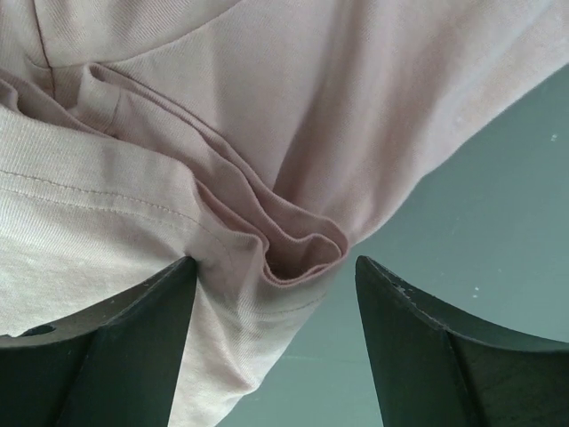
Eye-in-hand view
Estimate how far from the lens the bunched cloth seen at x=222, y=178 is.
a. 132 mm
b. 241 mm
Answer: a.
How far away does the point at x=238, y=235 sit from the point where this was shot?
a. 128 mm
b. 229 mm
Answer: a.
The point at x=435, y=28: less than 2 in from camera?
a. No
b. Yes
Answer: a.
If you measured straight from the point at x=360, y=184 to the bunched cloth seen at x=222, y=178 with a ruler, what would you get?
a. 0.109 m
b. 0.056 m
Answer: b.
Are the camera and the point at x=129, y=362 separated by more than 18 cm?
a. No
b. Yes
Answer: a.
